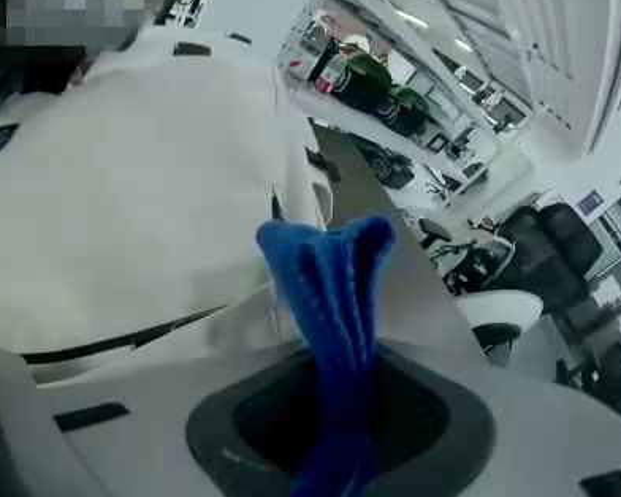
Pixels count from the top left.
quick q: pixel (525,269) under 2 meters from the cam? yep
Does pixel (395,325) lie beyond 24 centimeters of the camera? yep
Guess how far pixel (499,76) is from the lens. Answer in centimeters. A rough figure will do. It's 124 centimeters away.
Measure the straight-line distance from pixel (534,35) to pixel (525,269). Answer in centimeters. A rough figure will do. That's roughly 305 centimeters.
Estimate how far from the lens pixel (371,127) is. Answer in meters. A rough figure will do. Roughly 1.04 meters.
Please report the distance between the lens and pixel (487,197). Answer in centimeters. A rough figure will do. 393 centimeters or so.
